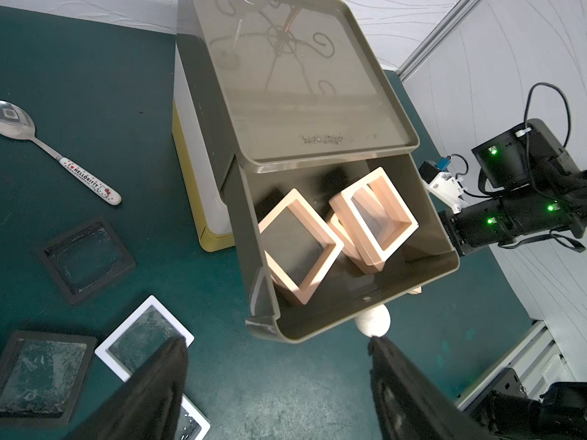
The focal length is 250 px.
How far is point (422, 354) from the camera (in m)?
0.417
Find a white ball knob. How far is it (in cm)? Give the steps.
Pixel: (374, 319)
Endpoints: (359, 329), (390, 316)
Apparent span = √((390 − 359)² + (329 − 316)²) = 34 px
Actual span ≈ 2.7 cm
Depth = focal length × actual span ÷ apparent span = 250 × 2.7 ÷ 34 = 19.9 cm
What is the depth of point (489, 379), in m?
0.453
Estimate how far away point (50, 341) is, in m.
0.241
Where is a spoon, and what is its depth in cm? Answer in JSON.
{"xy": [7, 118], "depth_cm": 28.6}
